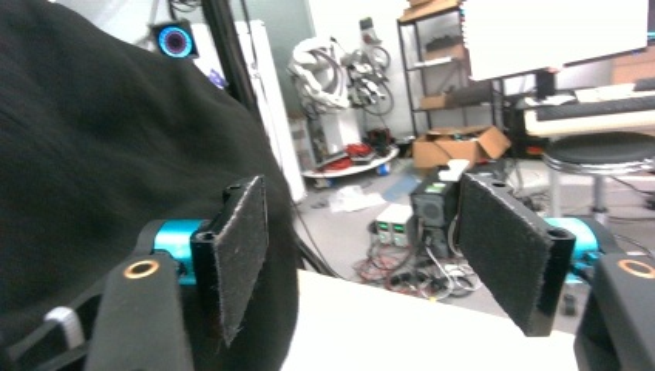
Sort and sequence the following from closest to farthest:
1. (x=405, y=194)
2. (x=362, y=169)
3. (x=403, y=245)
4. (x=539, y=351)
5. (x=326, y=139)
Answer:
(x=539, y=351), (x=403, y=245), (x=405, y=194), (x=362, y=169), (x=326, y=139)

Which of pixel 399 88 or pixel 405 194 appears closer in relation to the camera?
pixel 405 194

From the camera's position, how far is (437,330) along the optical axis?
46.2 cm

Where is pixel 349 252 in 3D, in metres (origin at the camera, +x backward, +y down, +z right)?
(-1.963, 0.395, 0.129)

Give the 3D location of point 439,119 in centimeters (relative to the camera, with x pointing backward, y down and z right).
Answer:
(-315.8, -61.3, 105.1)

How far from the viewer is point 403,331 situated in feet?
1.537

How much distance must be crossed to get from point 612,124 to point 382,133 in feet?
7.615

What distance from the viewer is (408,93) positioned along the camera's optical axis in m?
3.008

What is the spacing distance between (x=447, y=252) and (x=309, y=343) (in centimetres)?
128.7

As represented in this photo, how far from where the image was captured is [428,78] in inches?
122.88

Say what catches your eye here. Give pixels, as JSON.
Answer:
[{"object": "hat", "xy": [99, 139]}]

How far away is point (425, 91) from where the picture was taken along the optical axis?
125.48 inches

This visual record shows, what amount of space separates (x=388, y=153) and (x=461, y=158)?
2.560 feet

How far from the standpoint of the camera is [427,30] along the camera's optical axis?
9.589ft

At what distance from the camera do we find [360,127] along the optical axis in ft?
11.372

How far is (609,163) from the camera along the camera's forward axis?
0.979 m

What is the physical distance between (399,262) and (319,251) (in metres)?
0.537

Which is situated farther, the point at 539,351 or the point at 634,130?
the point at 634,130
